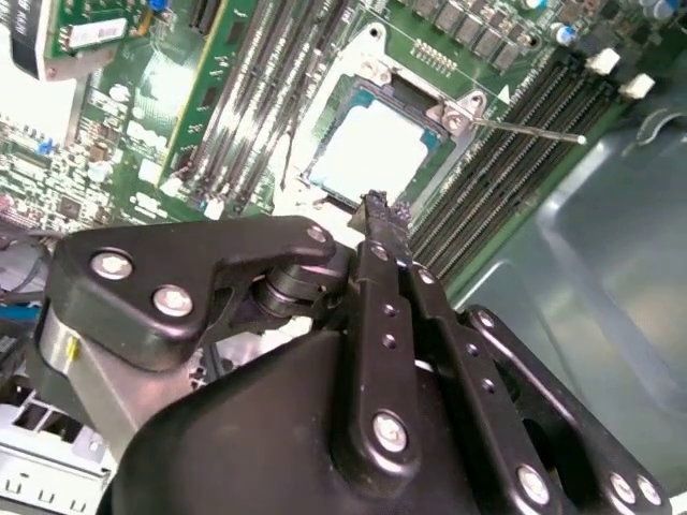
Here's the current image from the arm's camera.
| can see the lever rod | Y. |
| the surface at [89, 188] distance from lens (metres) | 0.23 |
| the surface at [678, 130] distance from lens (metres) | 0.17 |
